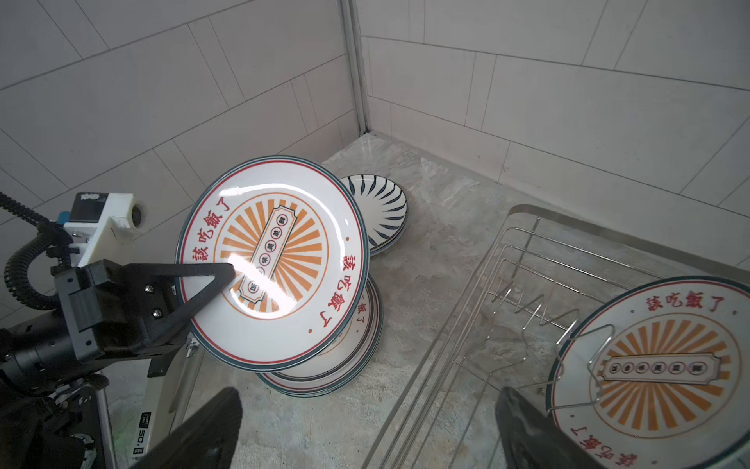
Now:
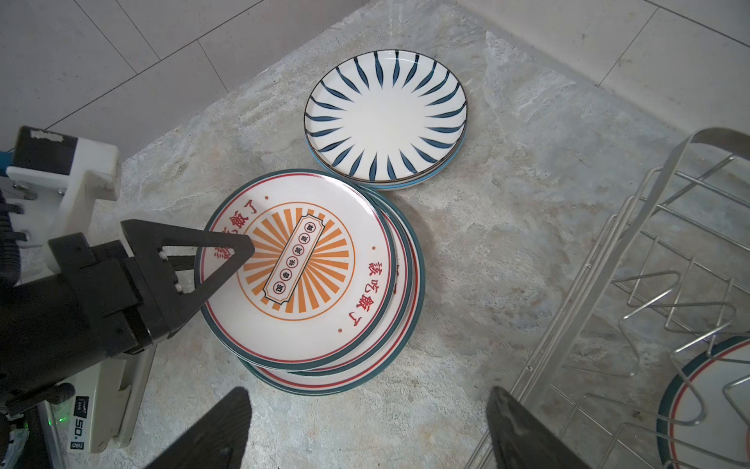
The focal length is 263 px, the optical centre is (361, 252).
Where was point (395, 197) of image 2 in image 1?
hidden
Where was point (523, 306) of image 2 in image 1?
[456, 326]
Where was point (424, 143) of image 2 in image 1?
[382, 227]
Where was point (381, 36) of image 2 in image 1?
[354, 166]
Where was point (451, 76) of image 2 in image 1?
[397, 187]
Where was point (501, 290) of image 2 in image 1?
[440, 317]
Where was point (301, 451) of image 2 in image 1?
[300, 448]
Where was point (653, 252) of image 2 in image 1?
[539, 281]
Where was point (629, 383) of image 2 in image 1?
[532, 370]
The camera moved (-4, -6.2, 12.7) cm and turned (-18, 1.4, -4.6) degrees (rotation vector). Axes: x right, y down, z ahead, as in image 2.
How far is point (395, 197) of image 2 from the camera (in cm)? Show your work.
Match in image 1: hidden, so can't triangulate
Depth by eye ≈ 31.6 cm
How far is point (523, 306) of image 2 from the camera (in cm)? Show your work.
Match in image 1: (456, 326)
Lens distortion: small
Corrected for the turn = (456, 326) rotated by (18, -1.4, 4.6) degrees = (442, 248)
Shift in x = 442 - 523 = -81 px
Pixels from centre = 442 - 361 = 81 px
Depth = (focal length × move right - pixels from centre × move ahead) / shift = (263 × (-4) - 81 × 12.7) / (-81) = (-1052 - 1028.7) / (-81) = -2080.7 / (-81) = 25.7 cm
